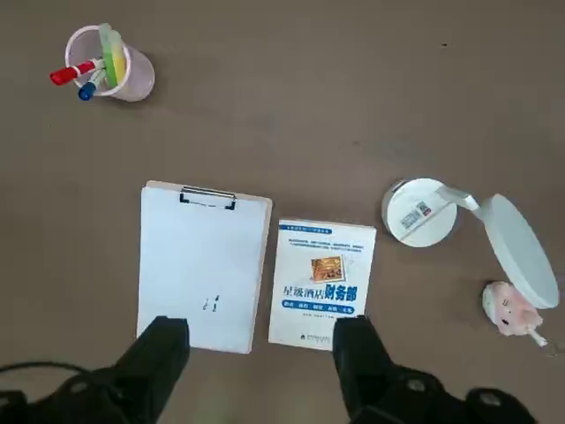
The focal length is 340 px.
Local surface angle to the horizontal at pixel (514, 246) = 55 deg
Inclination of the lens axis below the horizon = 78 deg
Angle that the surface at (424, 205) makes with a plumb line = 88 deg
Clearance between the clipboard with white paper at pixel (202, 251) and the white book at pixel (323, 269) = 1.8 cm
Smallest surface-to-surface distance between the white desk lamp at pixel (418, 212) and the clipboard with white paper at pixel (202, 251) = 19.0 cm
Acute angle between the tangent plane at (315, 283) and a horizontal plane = 2 deg
